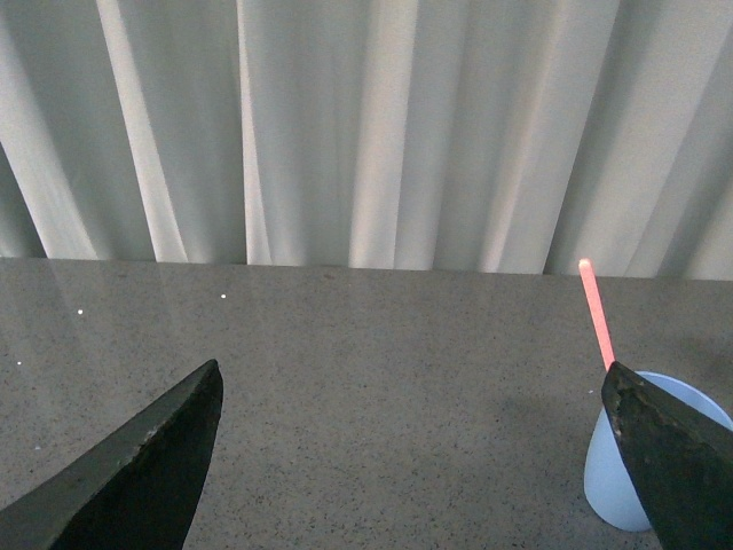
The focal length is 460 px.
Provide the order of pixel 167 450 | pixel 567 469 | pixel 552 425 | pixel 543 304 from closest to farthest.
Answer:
pixel 167 450 → pixel 567 469 → pixel 552 425 → pixel 543 304

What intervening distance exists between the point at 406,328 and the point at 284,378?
0.16m

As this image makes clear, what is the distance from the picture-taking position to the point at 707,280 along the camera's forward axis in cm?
67.1

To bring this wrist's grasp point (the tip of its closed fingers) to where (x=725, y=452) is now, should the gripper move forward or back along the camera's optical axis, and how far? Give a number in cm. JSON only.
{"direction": "back", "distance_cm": 3.1}

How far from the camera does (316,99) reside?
55.6 cm

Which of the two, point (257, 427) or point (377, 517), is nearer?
point (377, 517)

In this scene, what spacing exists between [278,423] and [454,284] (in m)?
0.32

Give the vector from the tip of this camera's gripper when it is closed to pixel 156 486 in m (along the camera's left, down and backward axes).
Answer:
(0.043, 0.012, 0.028)

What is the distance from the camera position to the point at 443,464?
0.39 meters

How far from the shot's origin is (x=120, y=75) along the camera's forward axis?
1.657 feet

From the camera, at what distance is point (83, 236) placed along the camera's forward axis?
63.9 cm

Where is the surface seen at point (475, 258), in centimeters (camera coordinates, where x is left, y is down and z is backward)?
(-16.4, -3.5, -68.5)

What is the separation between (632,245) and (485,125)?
0.27 m

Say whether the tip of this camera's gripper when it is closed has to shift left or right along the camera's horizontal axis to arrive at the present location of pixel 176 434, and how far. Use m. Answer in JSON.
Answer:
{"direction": "left", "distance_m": 0.041}

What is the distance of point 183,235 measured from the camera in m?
0.63

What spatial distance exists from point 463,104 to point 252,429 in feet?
1.42

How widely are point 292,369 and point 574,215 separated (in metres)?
0.44

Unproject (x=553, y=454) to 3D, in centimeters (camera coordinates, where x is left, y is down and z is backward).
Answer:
(-16.6, 15.3, -40.2)

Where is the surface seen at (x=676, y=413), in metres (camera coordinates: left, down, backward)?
(-0.055, 0.023, -0.080)

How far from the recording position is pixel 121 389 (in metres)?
0.45

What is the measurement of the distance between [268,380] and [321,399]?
0.198 ft

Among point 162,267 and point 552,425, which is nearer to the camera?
point 552,425

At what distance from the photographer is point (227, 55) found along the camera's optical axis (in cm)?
53.4

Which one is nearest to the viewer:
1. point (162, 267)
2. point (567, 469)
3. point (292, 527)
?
point (292, 527)

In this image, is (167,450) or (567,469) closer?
(167,450)

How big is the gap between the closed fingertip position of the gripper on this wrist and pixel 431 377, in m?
0.39

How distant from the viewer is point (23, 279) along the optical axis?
2.014 feet
